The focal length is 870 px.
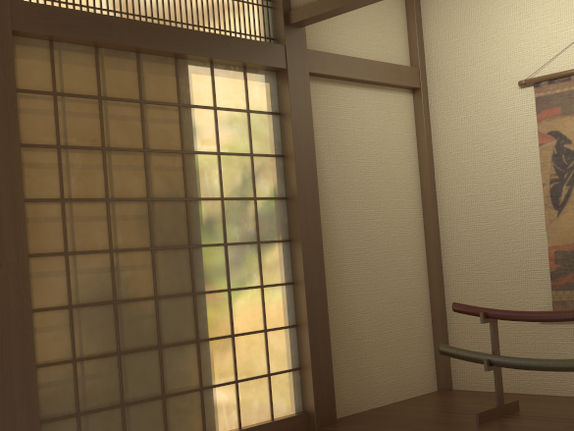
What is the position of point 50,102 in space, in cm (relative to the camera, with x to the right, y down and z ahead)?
(-110, -53, 401)

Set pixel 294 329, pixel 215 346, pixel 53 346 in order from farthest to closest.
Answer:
pixel 294 329
pixel 215 346
pixel 53 346

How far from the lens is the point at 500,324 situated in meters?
5.81

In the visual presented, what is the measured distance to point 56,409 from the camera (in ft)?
12.7

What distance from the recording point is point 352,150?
5610 millimetres

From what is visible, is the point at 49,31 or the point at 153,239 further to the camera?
the point at 153,239

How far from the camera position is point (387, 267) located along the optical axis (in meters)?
5.76

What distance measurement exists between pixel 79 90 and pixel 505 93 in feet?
9.53

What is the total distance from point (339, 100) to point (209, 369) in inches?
77.7

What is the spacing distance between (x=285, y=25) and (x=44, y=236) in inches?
79.8

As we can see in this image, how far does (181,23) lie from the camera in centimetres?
466

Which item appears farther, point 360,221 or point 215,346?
point 360,221

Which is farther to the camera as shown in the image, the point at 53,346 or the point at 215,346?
the point at 215,346

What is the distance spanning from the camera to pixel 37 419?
3.70 meters

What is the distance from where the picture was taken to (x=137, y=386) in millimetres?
4222

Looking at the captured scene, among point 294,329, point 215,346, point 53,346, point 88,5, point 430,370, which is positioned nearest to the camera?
point 53,346

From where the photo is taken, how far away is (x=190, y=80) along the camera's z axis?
4.67 m

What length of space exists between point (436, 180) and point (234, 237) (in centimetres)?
191

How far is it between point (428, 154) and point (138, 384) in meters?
2.82

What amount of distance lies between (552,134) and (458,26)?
1.02 m

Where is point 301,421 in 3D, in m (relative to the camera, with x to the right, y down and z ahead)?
(0.08, 1.18, 4.99)

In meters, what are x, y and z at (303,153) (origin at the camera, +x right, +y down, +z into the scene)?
(0.10, -0.36, 5.15)

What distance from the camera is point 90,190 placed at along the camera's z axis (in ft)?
13.6
